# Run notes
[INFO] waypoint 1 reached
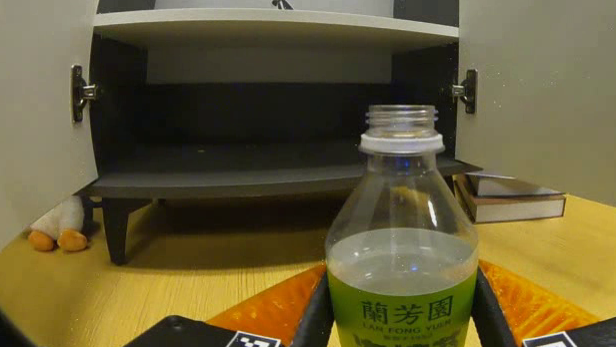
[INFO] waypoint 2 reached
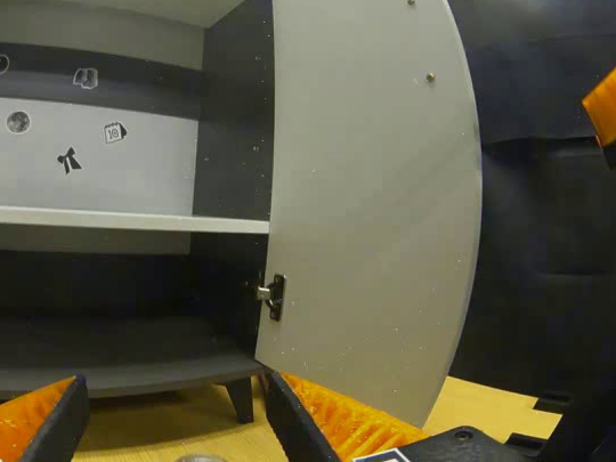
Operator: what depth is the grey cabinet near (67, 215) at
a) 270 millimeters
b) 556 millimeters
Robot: a) 270 millimeters
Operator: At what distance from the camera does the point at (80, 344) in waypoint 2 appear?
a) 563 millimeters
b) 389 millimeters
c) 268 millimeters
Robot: b) 389 millimeters
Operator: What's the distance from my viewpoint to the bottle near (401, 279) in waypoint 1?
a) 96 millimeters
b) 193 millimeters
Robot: a) 96 millimeters
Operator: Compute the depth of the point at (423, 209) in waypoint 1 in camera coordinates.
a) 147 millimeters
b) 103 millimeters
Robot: b) 103 millimeters
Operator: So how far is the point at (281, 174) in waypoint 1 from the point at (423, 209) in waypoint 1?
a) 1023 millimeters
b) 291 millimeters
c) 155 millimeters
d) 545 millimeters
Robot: b) 291 millimeters
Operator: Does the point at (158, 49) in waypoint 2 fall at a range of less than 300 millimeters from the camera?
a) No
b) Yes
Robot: a) No
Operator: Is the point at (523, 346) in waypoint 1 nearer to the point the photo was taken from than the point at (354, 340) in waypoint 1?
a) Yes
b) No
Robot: a) Yes
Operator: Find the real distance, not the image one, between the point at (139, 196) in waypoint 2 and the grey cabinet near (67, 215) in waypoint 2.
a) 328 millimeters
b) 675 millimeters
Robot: a) 328 millimeters
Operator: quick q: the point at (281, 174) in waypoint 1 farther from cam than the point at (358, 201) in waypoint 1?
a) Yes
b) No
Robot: a) Yes
